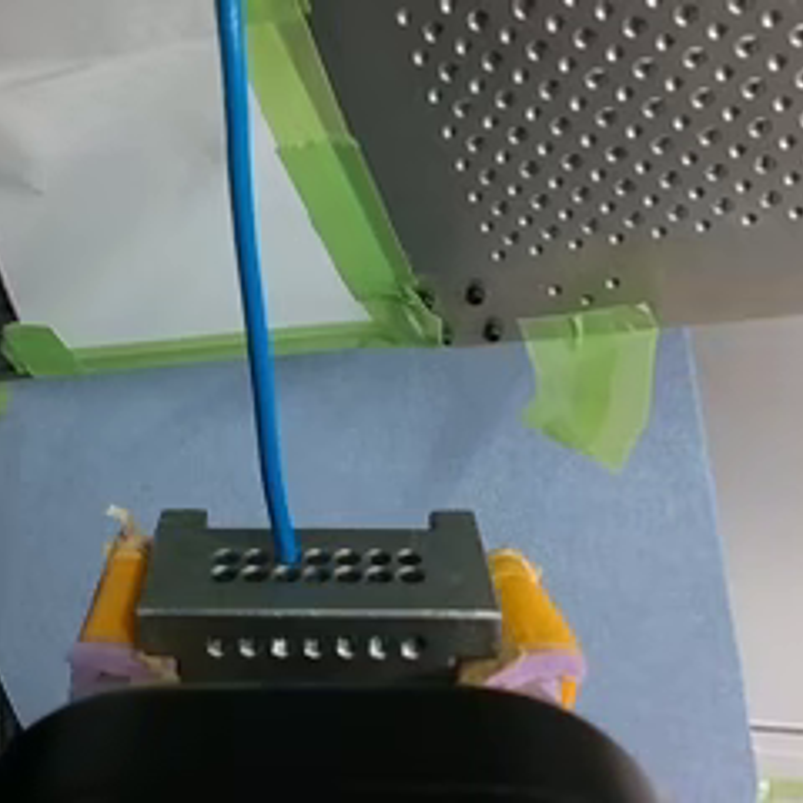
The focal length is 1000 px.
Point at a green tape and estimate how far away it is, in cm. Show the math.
Pixel: (590, 346)
Edge pixels: (539, 391), (649, 387)
Size in the image = sqrt((649 - 539)^2 + (391 - 387)^2) = 110 px
Real size: about 6.1 cm
Depth = focal length * real size / size in the image = 1000 * 6.1 / 110 = 55.5 cm
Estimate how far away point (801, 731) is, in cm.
83.0
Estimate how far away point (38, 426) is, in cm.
83.7
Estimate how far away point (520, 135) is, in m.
0.469
